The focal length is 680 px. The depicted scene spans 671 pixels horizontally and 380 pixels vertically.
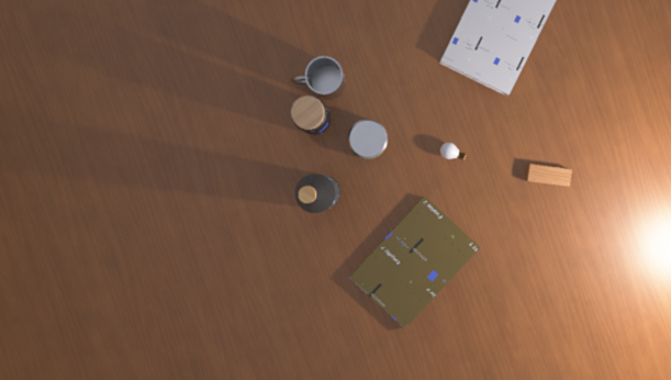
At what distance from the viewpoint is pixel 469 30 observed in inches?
56.90

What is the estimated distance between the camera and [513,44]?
143.8 centimetres

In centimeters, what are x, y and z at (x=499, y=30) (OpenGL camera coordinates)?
(34.9, 34.1, -144.0)

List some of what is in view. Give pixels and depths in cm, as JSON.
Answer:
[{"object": "can", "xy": [367, 138], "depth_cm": 145.7}, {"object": "block", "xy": [548, 175], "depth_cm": 143.9}, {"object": "book", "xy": [414, 261], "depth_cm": 147.0}, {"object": "bulb", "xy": [451, 152], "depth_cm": 144.3}]

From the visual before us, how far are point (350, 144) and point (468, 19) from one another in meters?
0.37

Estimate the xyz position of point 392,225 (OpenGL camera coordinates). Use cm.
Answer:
(12.7, -7.9, -148.9)

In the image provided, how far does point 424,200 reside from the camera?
1.47m

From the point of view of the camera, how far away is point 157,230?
1.53 metres

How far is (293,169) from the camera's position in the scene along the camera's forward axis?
1.51m

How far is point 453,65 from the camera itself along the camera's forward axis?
1.45 m

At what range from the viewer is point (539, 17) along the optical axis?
1.43m

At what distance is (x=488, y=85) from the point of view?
1.46 m

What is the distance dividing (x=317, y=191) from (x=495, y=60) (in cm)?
50.6

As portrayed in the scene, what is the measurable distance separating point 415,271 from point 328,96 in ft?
1.38

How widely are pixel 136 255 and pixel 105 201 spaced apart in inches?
5.40
